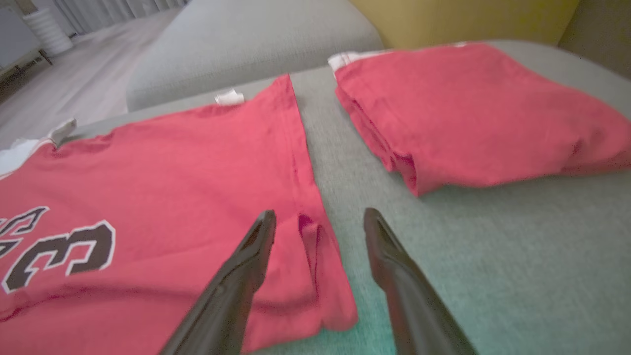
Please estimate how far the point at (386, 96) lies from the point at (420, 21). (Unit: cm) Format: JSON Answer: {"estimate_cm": 38}
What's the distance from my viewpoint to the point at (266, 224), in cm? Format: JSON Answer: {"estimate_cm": 10}
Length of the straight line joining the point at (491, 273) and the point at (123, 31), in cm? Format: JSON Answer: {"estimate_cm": 345}
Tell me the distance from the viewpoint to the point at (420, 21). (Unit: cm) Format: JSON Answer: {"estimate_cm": 43}
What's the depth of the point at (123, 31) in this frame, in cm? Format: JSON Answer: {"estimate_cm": 234}
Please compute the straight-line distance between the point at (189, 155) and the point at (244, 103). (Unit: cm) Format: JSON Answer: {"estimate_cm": 8}
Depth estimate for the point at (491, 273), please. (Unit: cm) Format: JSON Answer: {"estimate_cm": 12}
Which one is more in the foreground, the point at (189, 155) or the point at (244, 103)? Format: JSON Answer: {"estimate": "point at (189, 155)"}
